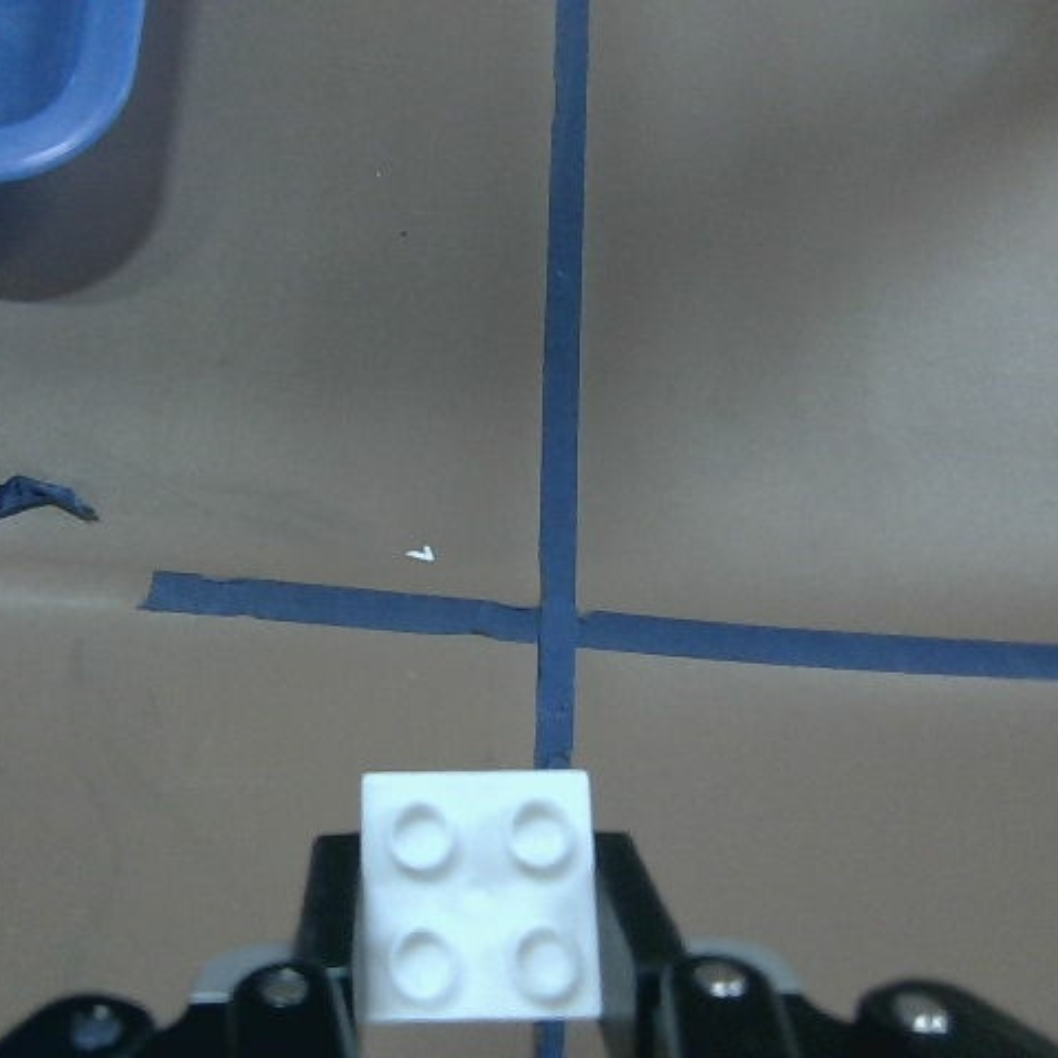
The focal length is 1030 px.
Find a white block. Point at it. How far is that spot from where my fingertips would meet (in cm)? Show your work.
Where the fingertips would meet: at (472, 898), depth ≈ 16.0 cm
White block: at (477, 909), depth ≈ 14.1 cm
Forward = object depth − fingertip depth = 14.1 − 16.0 = -1.9 cm
Right of the fingertips ≈ -0.1 cm
Down from the fingertips ≈ -0.5 cm
Straight-line distance = √(forward² + right² + down²) = √((-1.9)² + (-0.1)² + (-0.5)²) = 2.0 cm
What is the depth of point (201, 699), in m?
0.25
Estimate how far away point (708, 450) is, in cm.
28.4
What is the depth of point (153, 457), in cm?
26.3
